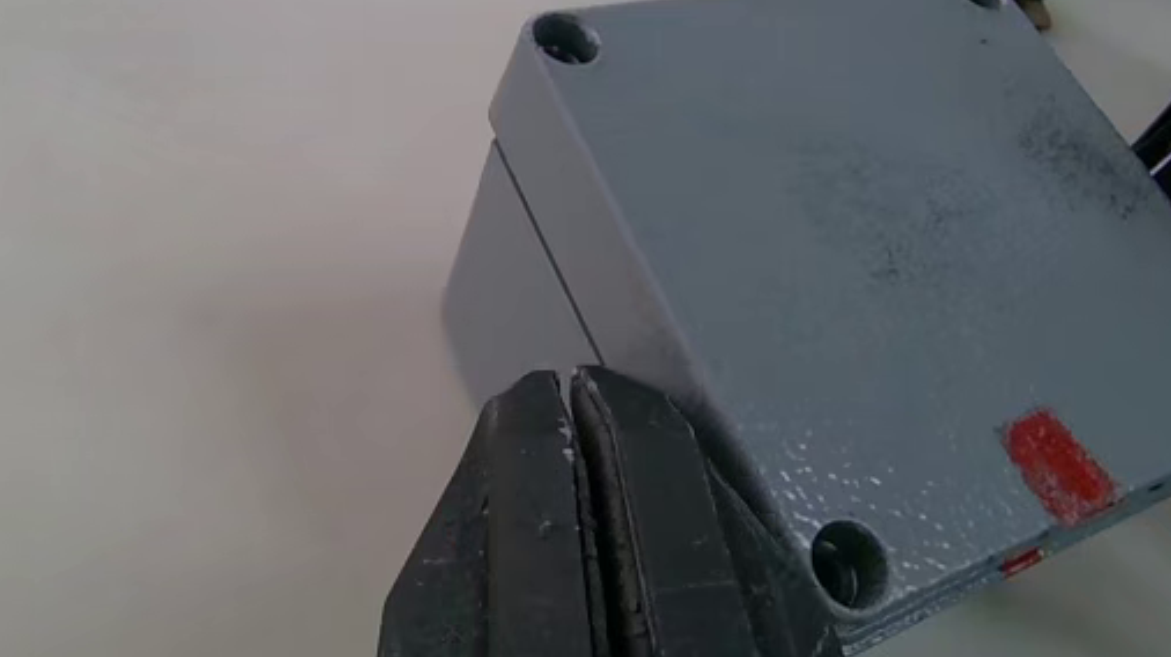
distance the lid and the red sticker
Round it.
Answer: Estimated: 3 cm.
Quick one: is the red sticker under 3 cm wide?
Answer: yes
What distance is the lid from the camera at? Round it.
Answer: Approximately 10 cm.
